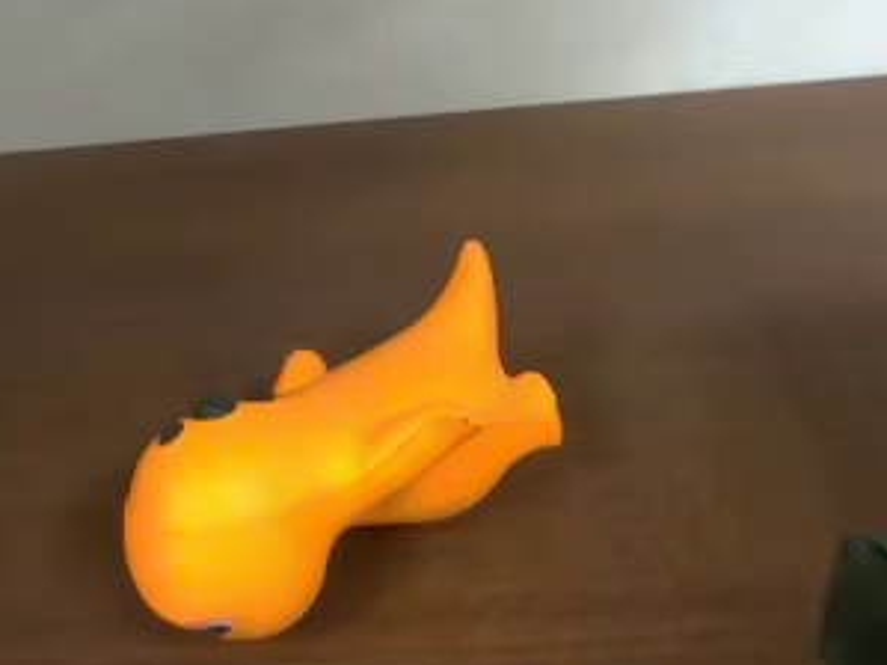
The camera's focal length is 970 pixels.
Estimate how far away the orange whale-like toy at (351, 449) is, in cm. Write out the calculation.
Real span ≈ 12.6 cm
Opposite edges: (137, 582), (496, 361)
Span in pixels = √((496 - 137)² + (582 - 361)²) = 422 px
Depth = focal length · real span / span in pixels = 970 · 12.6 / 422 = 29.0 cm
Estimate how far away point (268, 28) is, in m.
0.609
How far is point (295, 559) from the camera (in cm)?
27.6
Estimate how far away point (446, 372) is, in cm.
29.9
